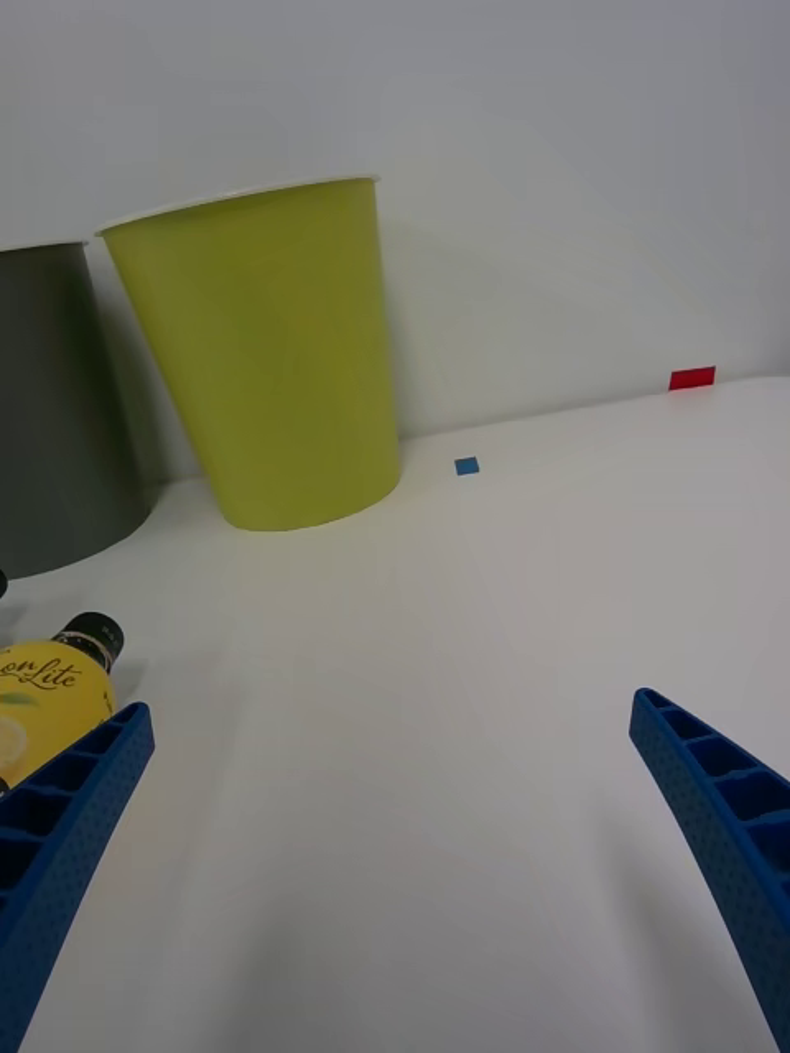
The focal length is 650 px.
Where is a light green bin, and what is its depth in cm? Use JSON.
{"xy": [272, 341], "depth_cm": 42.7}
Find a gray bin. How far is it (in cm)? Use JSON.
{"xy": [66, 469], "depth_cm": 49.3}
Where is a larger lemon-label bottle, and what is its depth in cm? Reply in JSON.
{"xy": [45, 700], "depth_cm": 25.5}
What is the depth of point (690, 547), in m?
0.372
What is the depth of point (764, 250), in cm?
58.1
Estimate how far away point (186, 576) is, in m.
0.455
